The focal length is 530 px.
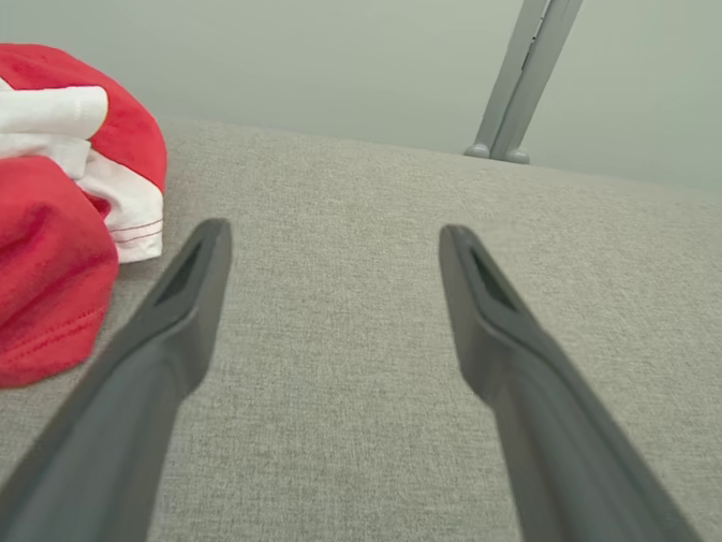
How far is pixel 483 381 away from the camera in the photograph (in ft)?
0.282

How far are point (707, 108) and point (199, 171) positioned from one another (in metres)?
0.762

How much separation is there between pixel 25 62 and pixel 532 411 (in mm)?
338

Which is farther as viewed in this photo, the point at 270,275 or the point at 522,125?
the point at 522,125

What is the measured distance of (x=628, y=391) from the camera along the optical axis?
0.272 meters

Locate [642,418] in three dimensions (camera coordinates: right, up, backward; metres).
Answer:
(0.130, -0.067, -0.261)

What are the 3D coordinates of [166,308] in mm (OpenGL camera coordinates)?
(-30, -6, -80)

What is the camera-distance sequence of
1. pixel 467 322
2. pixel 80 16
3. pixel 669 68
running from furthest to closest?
pixel 669 68, pixel 80 16, pixel 467 322

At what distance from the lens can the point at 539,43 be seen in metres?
0.685

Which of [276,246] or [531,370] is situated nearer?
[531,370]

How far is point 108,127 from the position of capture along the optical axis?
11.45 inches

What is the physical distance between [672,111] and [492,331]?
33.13 inches

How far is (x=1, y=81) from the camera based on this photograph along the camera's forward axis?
0.884 ft

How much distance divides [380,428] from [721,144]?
0.829 metres

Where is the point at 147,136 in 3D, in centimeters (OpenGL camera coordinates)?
(-12.5, 7.8, -28.9)

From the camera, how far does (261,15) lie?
0.619m

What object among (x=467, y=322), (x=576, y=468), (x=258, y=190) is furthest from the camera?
(x=258, y=190)

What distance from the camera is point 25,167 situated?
19.8cm

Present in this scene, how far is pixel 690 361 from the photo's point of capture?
11.72 inches

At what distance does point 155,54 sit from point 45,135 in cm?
48.5

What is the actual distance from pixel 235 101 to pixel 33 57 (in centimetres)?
41.1

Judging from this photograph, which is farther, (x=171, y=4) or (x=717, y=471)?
(x=171, y=4)

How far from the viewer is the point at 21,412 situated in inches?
7.78
